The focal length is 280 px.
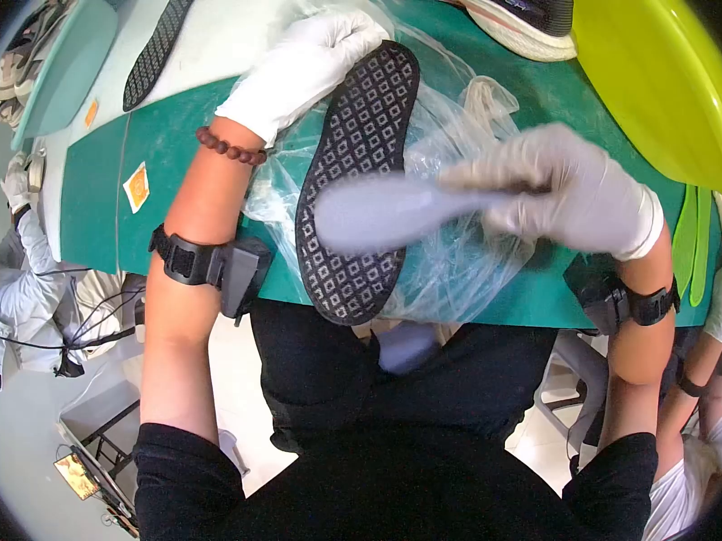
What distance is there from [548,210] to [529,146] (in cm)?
4.0

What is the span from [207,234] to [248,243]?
0.035m

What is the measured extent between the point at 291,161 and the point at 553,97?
0.258 meters

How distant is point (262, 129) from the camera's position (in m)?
0.167

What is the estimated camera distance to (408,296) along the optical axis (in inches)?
8.91

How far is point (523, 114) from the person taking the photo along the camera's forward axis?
184mm

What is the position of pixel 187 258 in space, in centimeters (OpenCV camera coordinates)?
(-13.5, -0.9, 18.5)

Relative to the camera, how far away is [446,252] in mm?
216

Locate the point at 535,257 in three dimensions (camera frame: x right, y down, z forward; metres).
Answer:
(0.152, -0.010, 0.205)

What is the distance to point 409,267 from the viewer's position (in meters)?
0.221

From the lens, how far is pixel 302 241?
8.73 inches

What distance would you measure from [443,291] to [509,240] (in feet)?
0.234

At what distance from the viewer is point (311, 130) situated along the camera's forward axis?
0.215 meters

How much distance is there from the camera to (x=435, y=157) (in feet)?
0.664

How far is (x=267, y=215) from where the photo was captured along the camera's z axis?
229 millimetres

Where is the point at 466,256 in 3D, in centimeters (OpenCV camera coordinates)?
(8.6, -1.1, 21.5)
